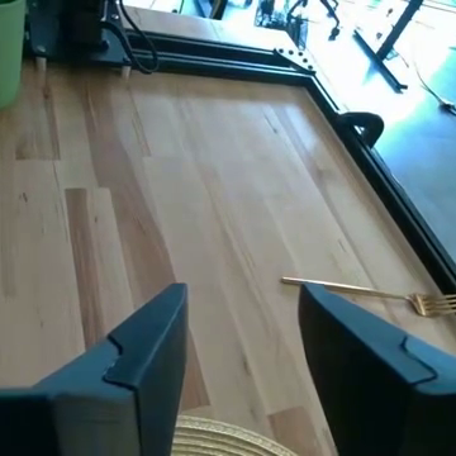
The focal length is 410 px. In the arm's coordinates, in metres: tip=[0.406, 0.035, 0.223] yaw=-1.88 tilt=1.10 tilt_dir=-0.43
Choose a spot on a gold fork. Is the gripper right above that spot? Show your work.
Gold fork: pixel (432, 305)
Going straight down, the gripper lands: below the picture
Gap right in the picture ≈ 0.310 m
Gap up in the picture ≈ 0.185 m
Picture right, in the arm's axes = (cos(yaw), sin(yaw)) = (cos(-1.88), sin(-1.88)) = (-0.304, -0.953)
Picture up, in the arm's axes = (-sin(yaw), cos(yaw)) = (0.953, -0.304)
Move = gap right × picture right + gap up × picture up = 0.310 × (-0.304, -0.953) + 0.185 × (0.953, -0.304) = (0.082, -0.352) m
Target = tip + move = (0.406, 0.035) + (0.082, -0.352) = (0.488, -0.317) m
Distance to move = √(0.082² + (-0.352)²) = 0.361 m
Lined up (within 0.02 m)? 0.361 ≥ 0.02, so no
